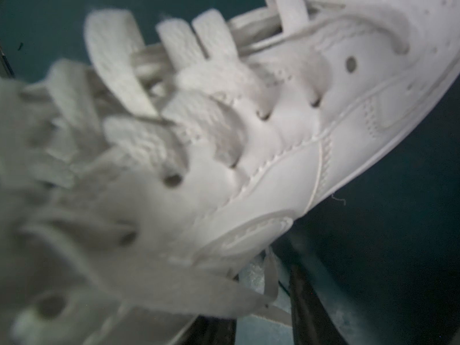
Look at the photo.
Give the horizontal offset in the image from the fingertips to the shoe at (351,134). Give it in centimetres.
It's 2.6cm to the right.

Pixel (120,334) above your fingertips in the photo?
No.

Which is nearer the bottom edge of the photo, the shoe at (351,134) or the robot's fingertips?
The robot's fingertips are closer to the bottom edge than the shoe at (351,134).

